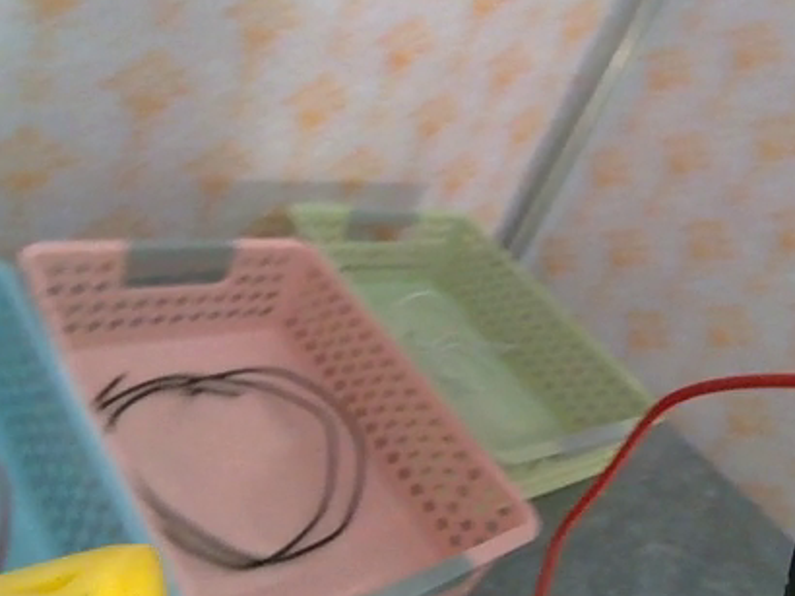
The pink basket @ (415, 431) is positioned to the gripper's left.
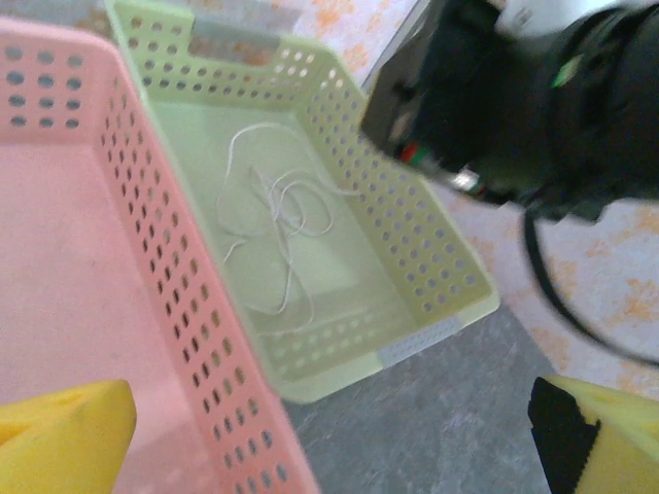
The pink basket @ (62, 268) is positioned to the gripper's left.
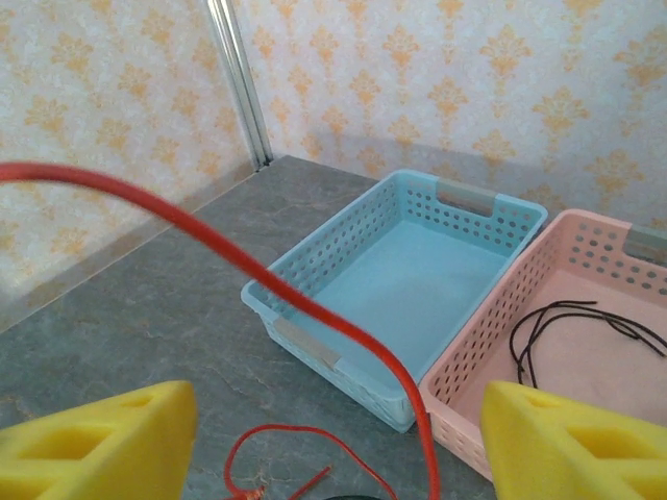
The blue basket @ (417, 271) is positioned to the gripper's right.
